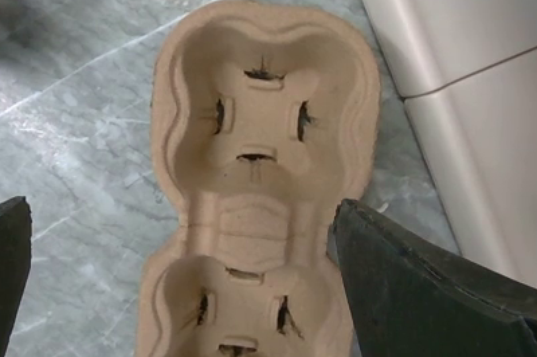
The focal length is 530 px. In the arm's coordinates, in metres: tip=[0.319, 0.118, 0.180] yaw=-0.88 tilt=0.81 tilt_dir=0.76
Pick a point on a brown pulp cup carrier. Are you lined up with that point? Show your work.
Brown pulp cup carrier: pixel (265, 112)
Where the gripper would land if lowered vertically: (213, 164)
Offset right in the image ≈ 0.028 m
Offset up in the image ≈ 0.028 m
Image right, in the arm's axes = (cos(yaw), sin(yaw)) = (cos(-0.88), sin(-0.88)) = (0.637, -0.771)
Image up, in the arm's axes = (-sin(yaw), cos(yaw)) = (0.771, 0.637)
Move = offset right * image right + offset up * image up = 0.028 * (0.637, -0.771) + 0.028 * (0.771, 0.637) = (0.039, -0.004) m
Target = tip + move = (0.319, 0.118) + (0.039, -0.004) = (0.358, 0.114) m
Distance to move = sqrt(0.039^2 + (-0.004)^2) = 0.039 m
Lined up (within 0.02 m)? 0.039 >= 0.02, so no
